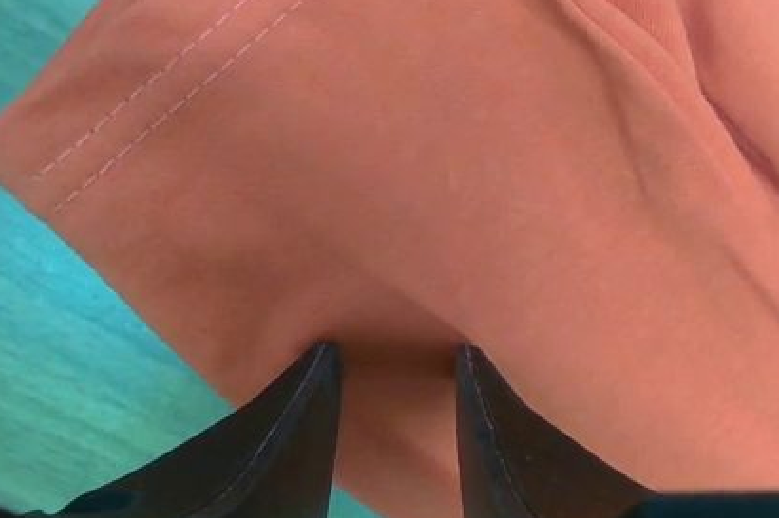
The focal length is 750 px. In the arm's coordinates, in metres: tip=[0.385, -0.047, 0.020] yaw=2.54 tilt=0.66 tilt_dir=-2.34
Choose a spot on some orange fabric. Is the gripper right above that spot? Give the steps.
Orange fabric: at (633, 99)
Spot straight below the gripper: (389, 352)
Error right in the picture: about 0.048 m
Error up in the picture: about 0.051 m
Picture right, in the arm's axes = (cos(yaw), sin(yaw)) = (cos(2.54), sin(2.54)) = (-0.824, 0.566)
Picture up, in the arm's axes = (-sin(yaw), cos(yaw)) = (-0.566, -0.824)
Move = error right * picture right + error up * picture up = 0.048 * (-0.824, 0.566) + 0.051 * (-0.566, -0.824) = (-0.068, -0.015) m
Goal = tip + move = (0.385, -0.047) + (-0.068, -0.015) = (0.317, -0.062) m
Distance to move = sqrt((-0.068)^2 + (-0.015)^2) = 0.070 m
Lined up (within 0.02 m)? 0.070 >= 0.02, so no
